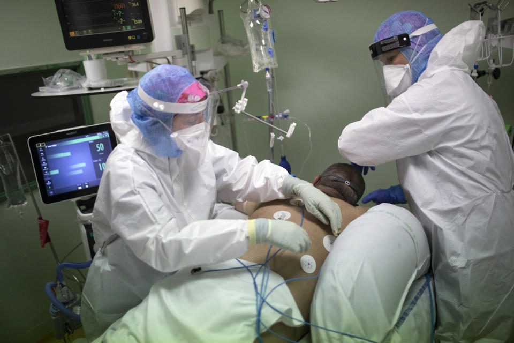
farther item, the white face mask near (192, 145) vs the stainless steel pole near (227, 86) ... stainless steel pole
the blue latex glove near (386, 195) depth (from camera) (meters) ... 2.19
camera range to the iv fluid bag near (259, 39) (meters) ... 2.31
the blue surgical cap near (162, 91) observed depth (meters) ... 1.69
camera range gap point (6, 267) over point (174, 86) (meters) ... 0.60
